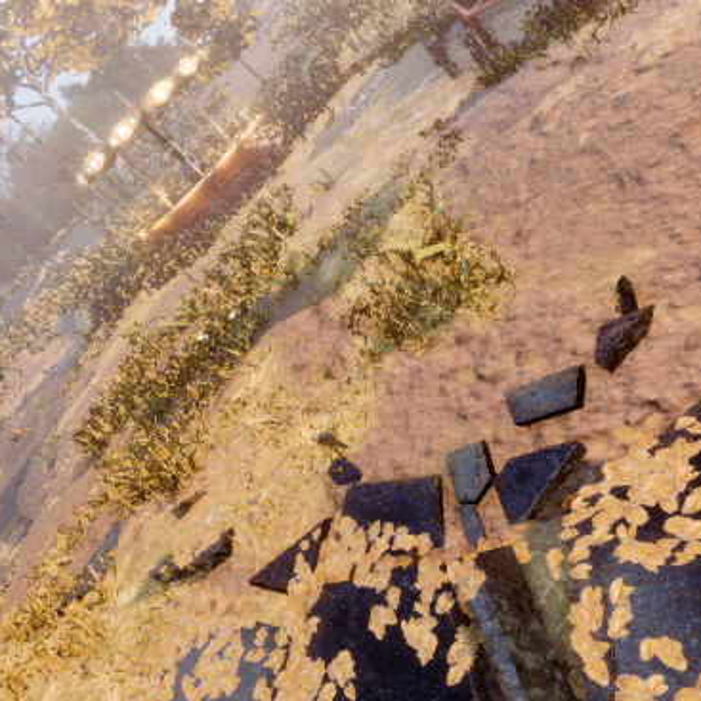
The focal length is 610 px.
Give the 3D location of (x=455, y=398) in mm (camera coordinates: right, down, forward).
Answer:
(959, 434, 5876)

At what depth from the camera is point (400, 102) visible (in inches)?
609

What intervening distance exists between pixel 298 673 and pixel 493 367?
3046mm

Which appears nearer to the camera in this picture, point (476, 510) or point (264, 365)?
point (476, 510)

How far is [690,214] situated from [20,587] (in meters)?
10.9

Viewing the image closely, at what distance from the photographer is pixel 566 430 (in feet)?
15.5

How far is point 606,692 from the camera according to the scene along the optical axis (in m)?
3.07

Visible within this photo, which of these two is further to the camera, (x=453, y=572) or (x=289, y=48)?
(x=289, y=48)

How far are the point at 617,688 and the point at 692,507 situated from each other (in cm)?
106

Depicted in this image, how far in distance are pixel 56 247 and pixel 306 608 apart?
7507 cm

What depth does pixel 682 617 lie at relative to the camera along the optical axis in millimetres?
3125

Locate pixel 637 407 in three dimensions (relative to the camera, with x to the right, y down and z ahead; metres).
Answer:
(1.95, 0.38, 4.42)

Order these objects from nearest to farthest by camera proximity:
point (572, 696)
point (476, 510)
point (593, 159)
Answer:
point (572, 696), point (476, 510), point (593, 159)

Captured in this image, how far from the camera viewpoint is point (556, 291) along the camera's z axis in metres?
5.93

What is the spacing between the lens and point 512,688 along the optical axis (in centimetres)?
349

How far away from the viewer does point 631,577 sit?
3439 mm

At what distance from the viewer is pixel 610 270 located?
221 inches

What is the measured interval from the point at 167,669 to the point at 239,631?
101 centimetres

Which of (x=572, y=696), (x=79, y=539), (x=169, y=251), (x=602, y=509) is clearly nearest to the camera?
(x=572, y=696)

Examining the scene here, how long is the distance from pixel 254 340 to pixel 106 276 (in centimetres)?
2630

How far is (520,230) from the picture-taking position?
23.4 feet

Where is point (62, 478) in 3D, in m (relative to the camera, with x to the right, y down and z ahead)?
(-6.27, 2.74, 12.87)

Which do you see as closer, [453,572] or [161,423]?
[453,572]
